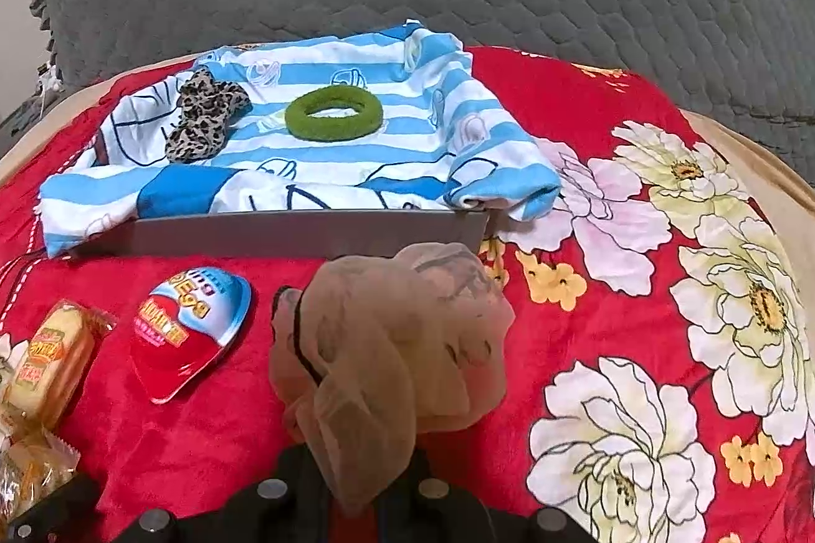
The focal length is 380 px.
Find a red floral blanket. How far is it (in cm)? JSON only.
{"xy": [576, 87], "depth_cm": 30.7}
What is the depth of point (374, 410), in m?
0.081
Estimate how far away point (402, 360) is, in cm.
8.6
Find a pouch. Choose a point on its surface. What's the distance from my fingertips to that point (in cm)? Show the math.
Where the fingertips would meet: at (357, 420), depth ≈ 12.9 cm
Pouch: at (395, 342), depth ≈ 8.8 cm
Forward = object depth - fingertip depth = 8.8 - 12.9 = -4.1 cm
Right of the fingertips ≈ 0.8 cm
Down from the fingertips ≈ -3.0 cm
Straight-line distance = sqrt(forward^2 + right^2 + down^2) = sqrt((-4.1)^2 + 0.8^2 + (-3.0)^2) = 5.1 cm
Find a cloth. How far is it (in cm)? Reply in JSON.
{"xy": [358, 155], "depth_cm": 26.1}
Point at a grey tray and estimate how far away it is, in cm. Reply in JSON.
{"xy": [296, 233], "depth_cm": 20.0}
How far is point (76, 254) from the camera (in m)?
0.233
